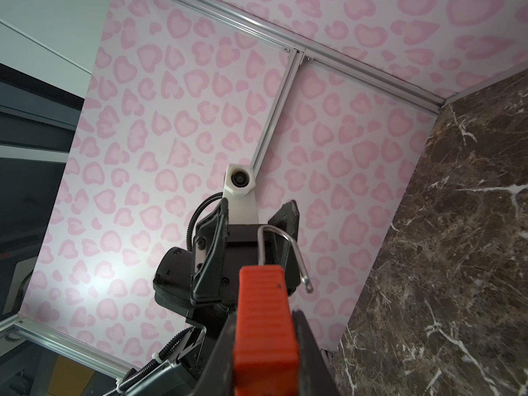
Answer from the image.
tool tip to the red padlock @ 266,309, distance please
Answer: About 1.6 centimeters.
